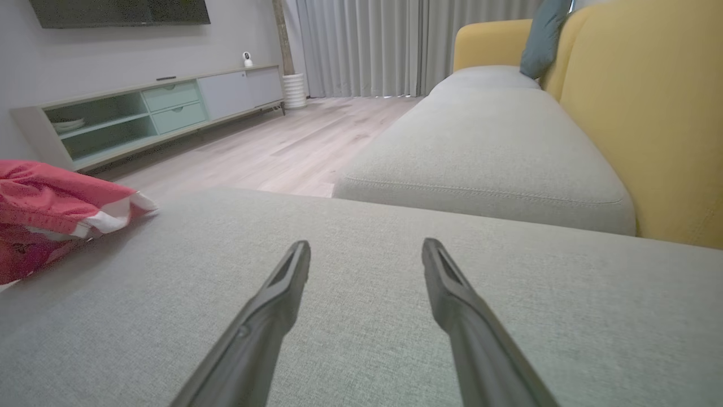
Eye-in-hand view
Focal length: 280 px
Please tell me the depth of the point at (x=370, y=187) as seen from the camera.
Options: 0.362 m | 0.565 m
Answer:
0.565 m
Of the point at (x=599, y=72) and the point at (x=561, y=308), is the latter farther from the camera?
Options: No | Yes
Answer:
No
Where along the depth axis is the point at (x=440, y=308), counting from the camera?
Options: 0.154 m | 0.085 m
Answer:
0.085 m
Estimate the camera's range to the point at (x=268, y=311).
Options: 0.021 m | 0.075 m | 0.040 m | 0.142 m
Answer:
0.075 m
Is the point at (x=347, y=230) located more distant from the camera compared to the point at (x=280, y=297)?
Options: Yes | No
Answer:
Yes
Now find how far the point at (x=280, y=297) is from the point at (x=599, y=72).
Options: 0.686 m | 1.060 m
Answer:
1.060 m
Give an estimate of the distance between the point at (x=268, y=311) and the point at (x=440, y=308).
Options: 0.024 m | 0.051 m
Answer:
0.051 m
